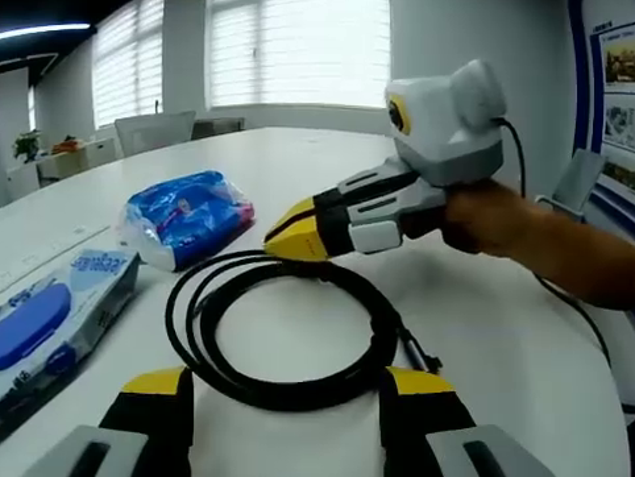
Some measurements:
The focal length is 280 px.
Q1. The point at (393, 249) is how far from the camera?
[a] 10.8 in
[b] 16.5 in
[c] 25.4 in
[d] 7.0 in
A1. a

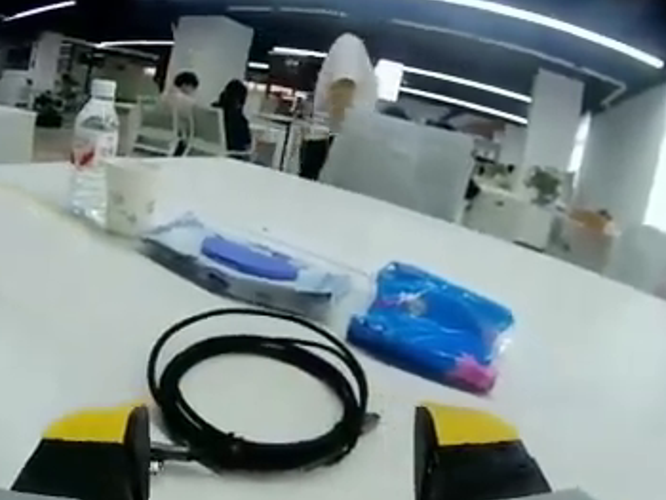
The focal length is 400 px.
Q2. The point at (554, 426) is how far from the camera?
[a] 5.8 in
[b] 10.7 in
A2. b

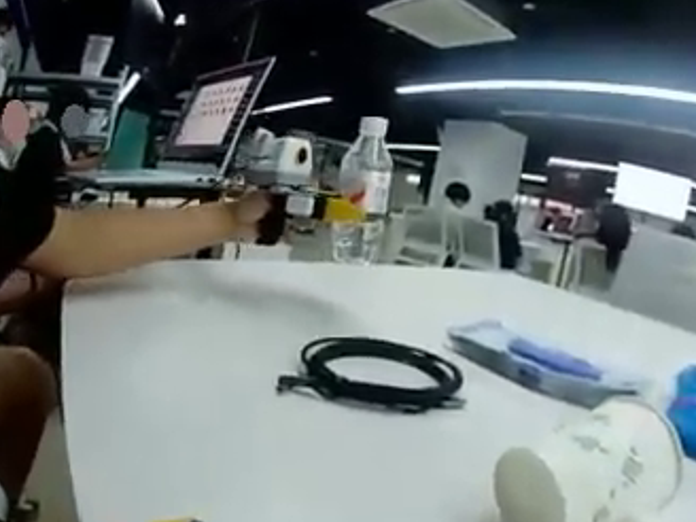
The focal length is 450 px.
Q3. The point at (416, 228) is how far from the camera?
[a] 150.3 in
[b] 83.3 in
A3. a

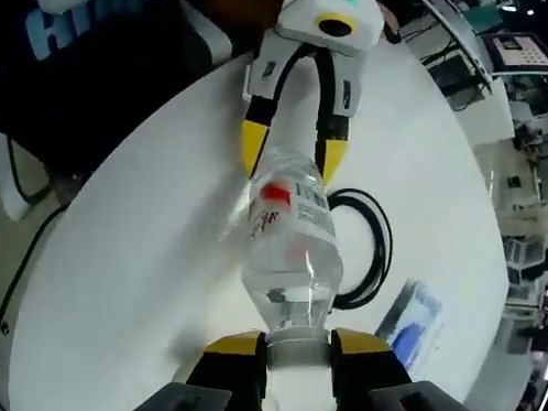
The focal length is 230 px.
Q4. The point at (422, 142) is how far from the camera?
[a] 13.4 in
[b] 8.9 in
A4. a

